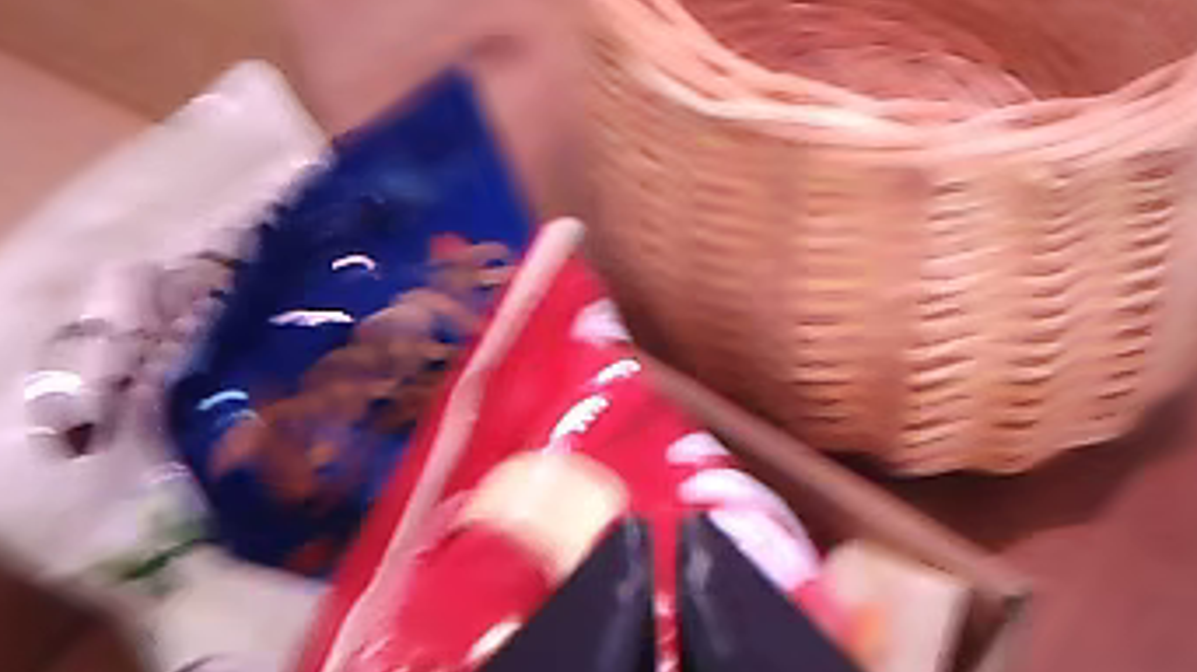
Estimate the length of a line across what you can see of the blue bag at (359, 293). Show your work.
Actual size ≈ 11.5 cm
Edge pixels: (215, 532), (478, 99)
Size in pixels = √((478 - 215)² + (532 - 99)²) = 507 px
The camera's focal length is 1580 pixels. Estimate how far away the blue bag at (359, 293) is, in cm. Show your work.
Distance from the camera = focal length × actual size / size in pixels = 1580 × 11.5 / 507 = 35.8 cm
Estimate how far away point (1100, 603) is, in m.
0.396
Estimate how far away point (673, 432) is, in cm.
30.8
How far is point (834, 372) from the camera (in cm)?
37.1
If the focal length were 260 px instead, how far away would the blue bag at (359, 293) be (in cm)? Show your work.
Distance from the camera = focal length × actual size / size in pixels = 260 × 11.5 / 507 = 5.9 cm
